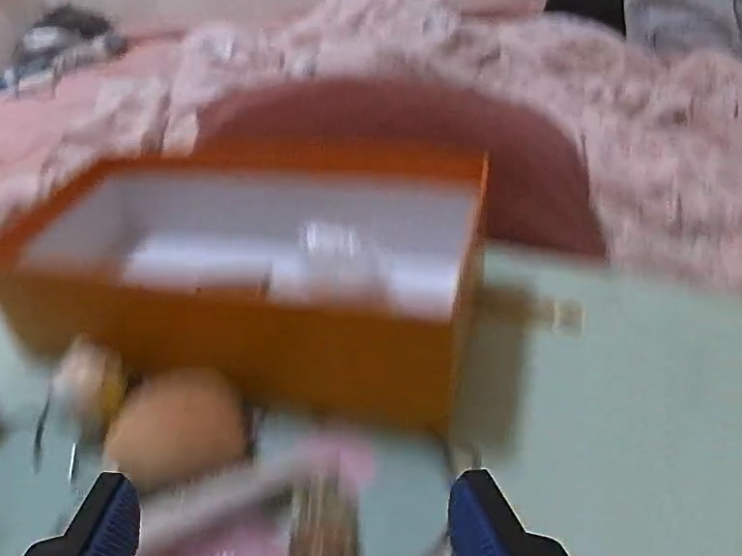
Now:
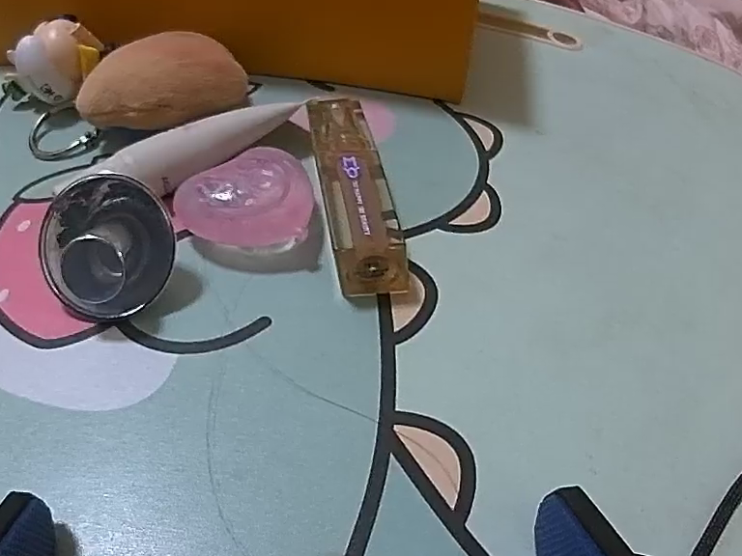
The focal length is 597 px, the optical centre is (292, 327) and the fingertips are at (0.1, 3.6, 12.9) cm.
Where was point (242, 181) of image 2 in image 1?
out of view
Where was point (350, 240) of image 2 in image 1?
out of view
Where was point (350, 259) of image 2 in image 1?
out of view
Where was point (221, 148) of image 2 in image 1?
[217, 523]
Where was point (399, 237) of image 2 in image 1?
out of view
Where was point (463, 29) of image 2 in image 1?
[442, 378]
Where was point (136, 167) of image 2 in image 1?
[147, 543]
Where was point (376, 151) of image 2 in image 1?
[349, 519]
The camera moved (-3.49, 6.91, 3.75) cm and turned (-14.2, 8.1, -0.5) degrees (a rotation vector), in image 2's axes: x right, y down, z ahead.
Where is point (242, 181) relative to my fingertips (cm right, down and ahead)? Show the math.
Same point in image 1: out of view, so can't triangulate
Depth by eye: about 15.7 cm
Right of the camera = (x - centre x) * depth / focal length = (242 - 292) * 15.7 / 597 = -1.3 cm
Down from the camera = (y - centre y) * depth / focal length = (181 - 327) * 15.7 / 597 = -3.8 cm
Offset = (right, down, depth) - fingertips = (-1.3, -3.8, 15.7) - (0.1, 3.6, 12.9) = (-1.4, -7.4, 2.8) cm
If I closed now, would that point be between the fingertips? no
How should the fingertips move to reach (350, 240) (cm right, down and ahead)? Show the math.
Same point in image 1: out of view, so can't triangulate
Depth by eye: about 14.0 cm
Right of the camera = (x - centre x) * depth / focal length = (350 - 292) * 14.0 / 597 = 1.4 cm
Down from the camera = (y - centre y) * depth / focal length = (240 - 327) * 14.0 / 597 = -2.0 cm
Offset = (right, down, depth) - fingertips = (1.4, -2.0, 14.0) - (0.1, 3.6, 12.9) = (1.3, -5.6, 1.1) cm
If I closed now, would that point be between the fingertips? no
